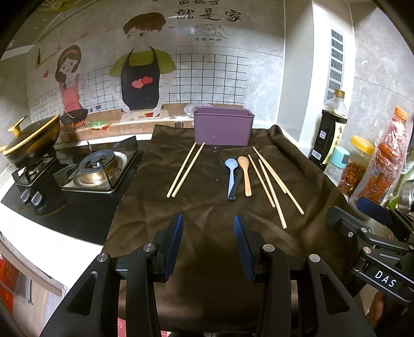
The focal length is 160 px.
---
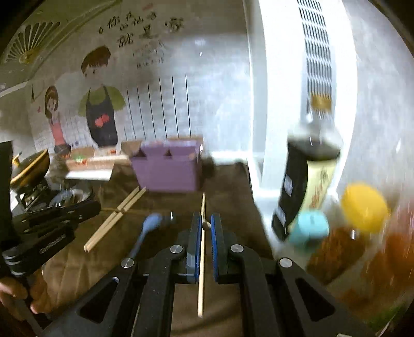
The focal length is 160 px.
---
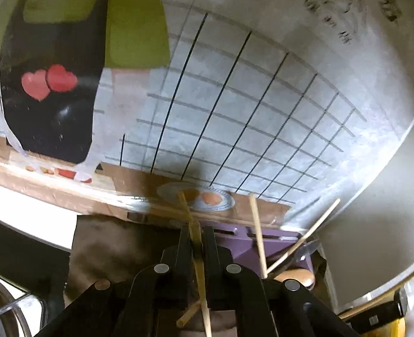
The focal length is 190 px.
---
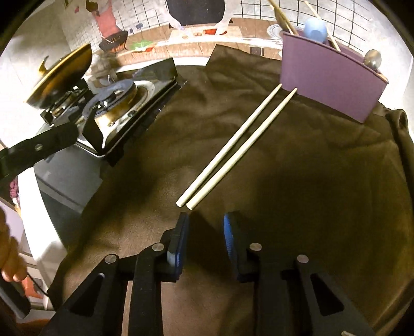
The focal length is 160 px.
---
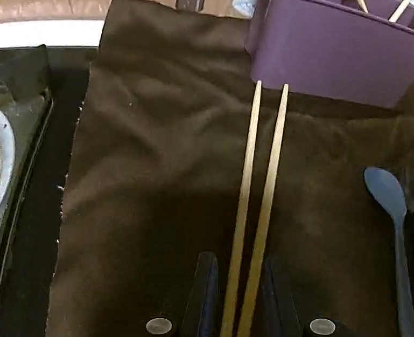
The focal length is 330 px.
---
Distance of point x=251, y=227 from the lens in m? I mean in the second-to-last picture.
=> 0.123 meters.
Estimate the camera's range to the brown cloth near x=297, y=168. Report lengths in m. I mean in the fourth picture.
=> It's 0.143 meters away.
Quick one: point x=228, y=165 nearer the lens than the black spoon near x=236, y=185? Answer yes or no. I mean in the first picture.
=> No
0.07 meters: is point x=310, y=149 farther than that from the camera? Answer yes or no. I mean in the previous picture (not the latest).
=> Yes
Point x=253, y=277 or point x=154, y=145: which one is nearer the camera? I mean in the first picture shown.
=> Point x=253, y=277 is in front.
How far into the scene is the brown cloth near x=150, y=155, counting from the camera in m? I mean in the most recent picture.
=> About 0.228 meters from the camera.
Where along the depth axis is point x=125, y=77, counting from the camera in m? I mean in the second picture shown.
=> Estimated at 0.400 meters.
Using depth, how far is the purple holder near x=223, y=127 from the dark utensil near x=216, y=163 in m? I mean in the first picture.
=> Approximately 0.129 meters.
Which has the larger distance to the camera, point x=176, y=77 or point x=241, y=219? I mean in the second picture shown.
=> Point x=176, y=77 is further away.
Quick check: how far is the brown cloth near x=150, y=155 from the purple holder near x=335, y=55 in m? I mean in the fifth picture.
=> I get 0.190 meters.
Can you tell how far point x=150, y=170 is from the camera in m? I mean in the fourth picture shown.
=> Roughly 0.159 meters from the viewpoint.
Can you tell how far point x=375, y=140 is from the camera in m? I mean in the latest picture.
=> About 0.286 meters from the camera.
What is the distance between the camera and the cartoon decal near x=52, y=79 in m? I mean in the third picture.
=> Somewhere near 0.136 meters.
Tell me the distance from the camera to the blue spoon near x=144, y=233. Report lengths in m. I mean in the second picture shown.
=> I'd say 0.300 meters.
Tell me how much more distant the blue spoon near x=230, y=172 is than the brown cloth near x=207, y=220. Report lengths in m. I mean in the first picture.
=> Looks like 0.103 meters.
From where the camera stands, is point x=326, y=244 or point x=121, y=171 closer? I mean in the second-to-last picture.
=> Point x=326, y=244 is nearer the lens.
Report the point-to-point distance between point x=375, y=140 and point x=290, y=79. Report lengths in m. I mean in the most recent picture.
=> Roughly 0.101 meters in a straight line.
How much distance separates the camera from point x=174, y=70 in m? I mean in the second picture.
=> Close to 0.383 meters.
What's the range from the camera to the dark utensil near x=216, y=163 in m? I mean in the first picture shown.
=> Looks like 0.419 meters.
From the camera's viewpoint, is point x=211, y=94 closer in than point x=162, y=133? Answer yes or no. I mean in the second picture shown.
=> Yes
